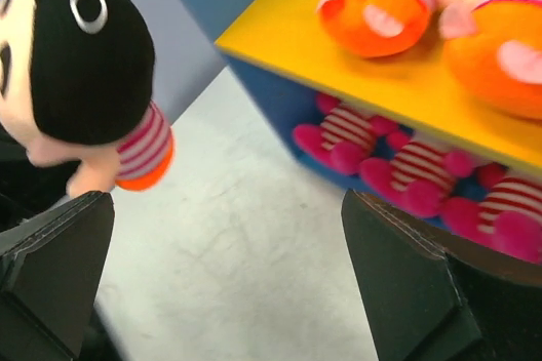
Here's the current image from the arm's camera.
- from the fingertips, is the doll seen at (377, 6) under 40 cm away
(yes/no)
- yes
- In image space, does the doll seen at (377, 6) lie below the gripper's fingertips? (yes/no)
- no
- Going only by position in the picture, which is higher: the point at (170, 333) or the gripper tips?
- the gripper tips
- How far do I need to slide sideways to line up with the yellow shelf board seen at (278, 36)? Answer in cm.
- 5.6 cm to the right
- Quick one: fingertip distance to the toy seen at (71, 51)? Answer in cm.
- 11.0 cm
